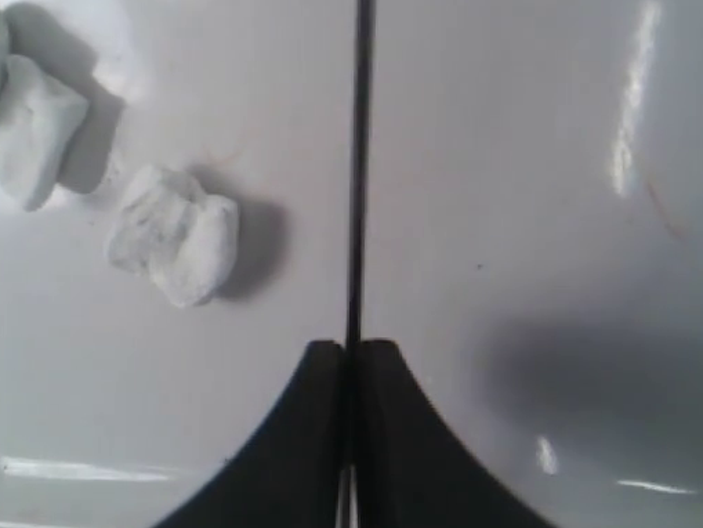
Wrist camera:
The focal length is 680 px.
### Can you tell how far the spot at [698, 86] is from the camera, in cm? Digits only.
12.1

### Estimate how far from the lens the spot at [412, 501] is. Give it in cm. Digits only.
7.3

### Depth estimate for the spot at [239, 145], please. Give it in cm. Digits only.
14.5

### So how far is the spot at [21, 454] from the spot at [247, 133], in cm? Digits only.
10.8

